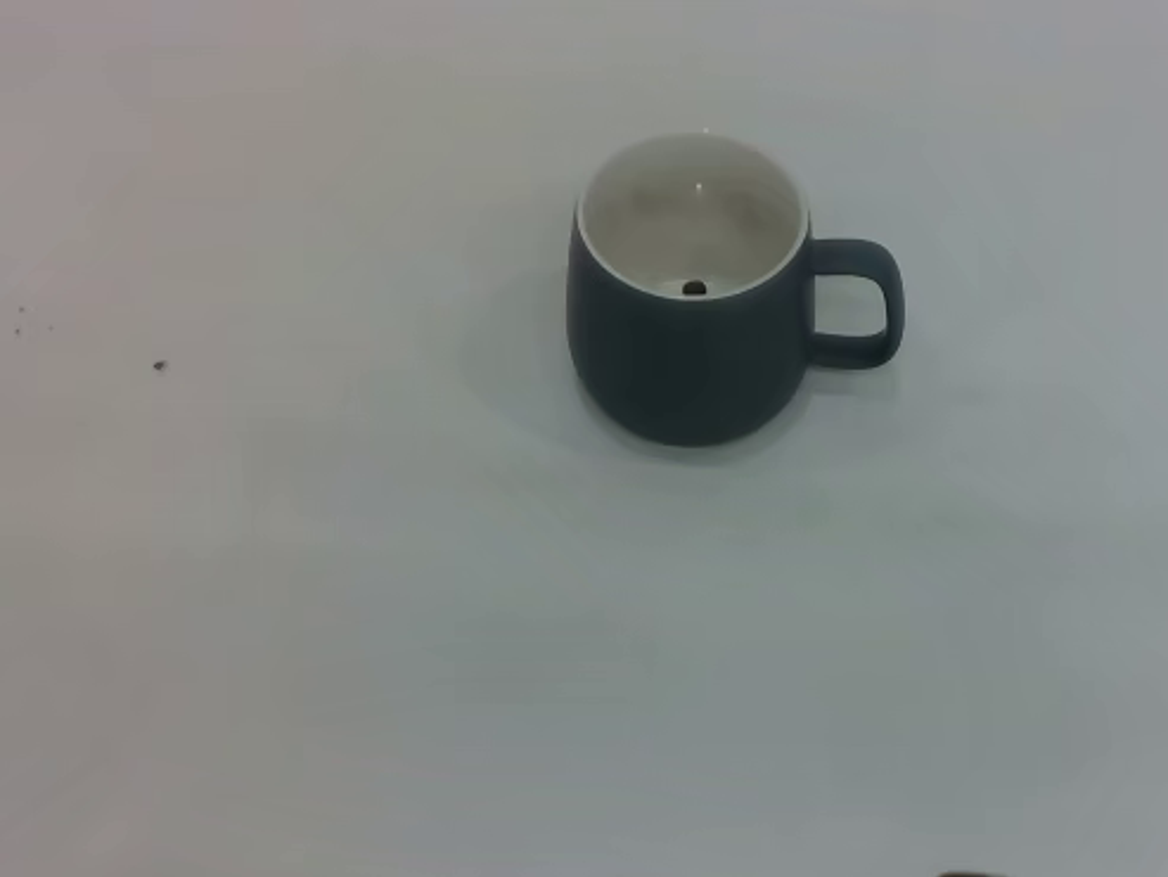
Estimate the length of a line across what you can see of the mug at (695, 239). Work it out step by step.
Physical span ≈ 11.1 cm
Edge pixels: (645, 142), (782, 407)
Span in pixels = √((782 − 645)² + (407 − 142)²) = 298 px
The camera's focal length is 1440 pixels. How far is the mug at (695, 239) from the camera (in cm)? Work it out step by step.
Depth = focal length × physical span ÷ span in pixels = 1440 × 11.1 ÷ 298 = 53.6 cm
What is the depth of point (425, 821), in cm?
48.6
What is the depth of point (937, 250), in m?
0.609
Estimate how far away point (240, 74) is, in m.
0.649
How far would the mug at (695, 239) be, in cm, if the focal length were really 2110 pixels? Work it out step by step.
Depth = focal length × physical span ÷ span in pixels = 2110 × 11.1 ÷ 298 = 78.6 cm
